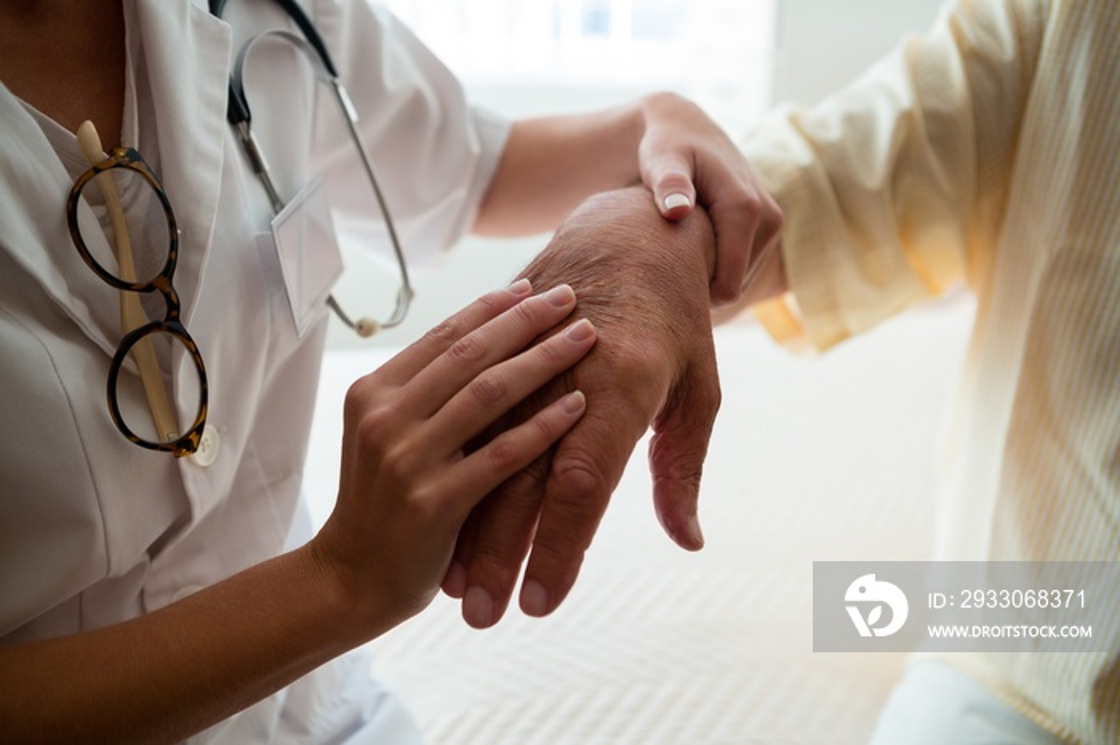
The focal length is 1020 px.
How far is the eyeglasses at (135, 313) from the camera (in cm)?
70.4
